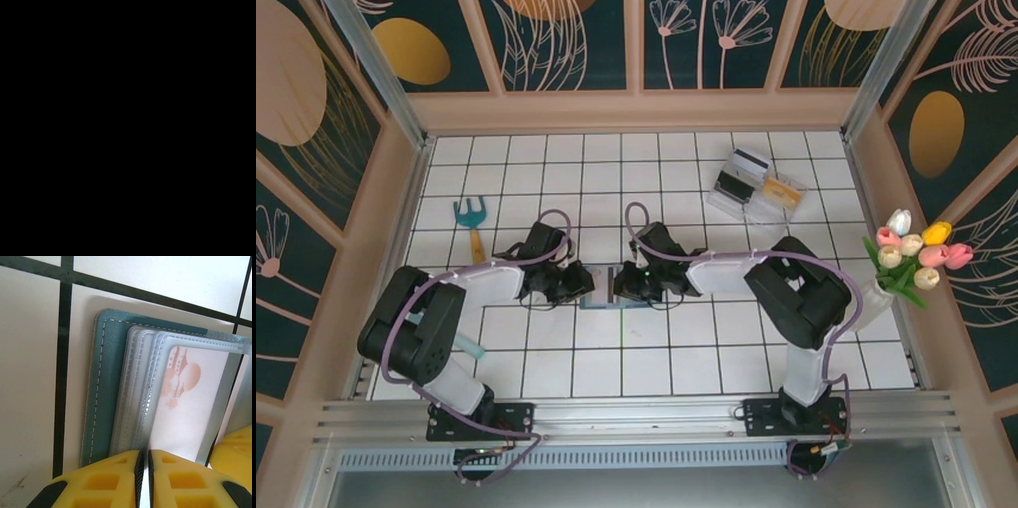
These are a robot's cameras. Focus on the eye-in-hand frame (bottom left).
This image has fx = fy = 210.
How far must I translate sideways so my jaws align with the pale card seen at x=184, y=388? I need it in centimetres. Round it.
Right: 2 centimetres.
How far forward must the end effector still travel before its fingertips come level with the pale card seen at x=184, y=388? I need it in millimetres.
Approximately 13 millimetres.
